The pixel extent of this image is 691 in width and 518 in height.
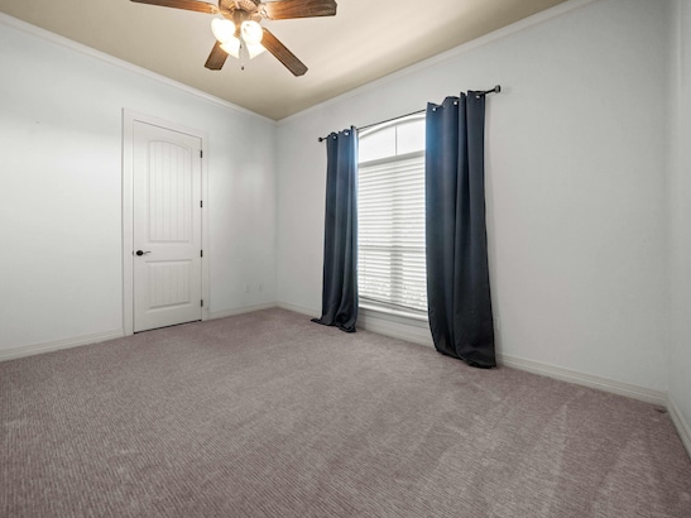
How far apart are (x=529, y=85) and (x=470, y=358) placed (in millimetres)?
2303

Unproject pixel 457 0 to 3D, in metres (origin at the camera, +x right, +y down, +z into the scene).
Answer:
(0.83, -1.94, 2.34)

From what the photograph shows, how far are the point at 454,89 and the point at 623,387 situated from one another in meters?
2.74

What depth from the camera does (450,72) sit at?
299 cm

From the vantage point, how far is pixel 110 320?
3.06 m

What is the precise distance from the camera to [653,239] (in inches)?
85.4

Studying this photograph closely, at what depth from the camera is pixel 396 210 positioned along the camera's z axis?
3473 mm

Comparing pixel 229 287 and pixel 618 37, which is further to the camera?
pixel 229 287

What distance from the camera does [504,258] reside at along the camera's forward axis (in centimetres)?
272

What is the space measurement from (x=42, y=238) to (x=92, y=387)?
155 cm

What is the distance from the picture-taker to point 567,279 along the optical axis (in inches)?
96.7

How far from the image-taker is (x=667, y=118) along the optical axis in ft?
6.88

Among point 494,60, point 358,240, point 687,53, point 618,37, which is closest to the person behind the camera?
point 687,53

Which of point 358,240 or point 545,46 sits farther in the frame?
point 358,240

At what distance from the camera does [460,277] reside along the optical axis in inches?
111

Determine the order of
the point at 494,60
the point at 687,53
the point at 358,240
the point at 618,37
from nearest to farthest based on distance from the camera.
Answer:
the point at 687,53 < the point at 618,37 < the point at 494,60 < the point at 358,240

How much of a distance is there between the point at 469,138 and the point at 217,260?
10.8ft

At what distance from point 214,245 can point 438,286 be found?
9.46 feet

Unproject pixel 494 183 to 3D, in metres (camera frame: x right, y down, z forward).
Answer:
(1.27, -0.65, 2.74)

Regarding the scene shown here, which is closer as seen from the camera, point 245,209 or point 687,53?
point 687,53

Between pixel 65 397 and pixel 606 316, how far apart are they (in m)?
3.78

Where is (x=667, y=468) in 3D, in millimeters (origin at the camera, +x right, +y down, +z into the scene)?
(1487, 971, 1539)

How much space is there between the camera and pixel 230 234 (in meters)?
4.21
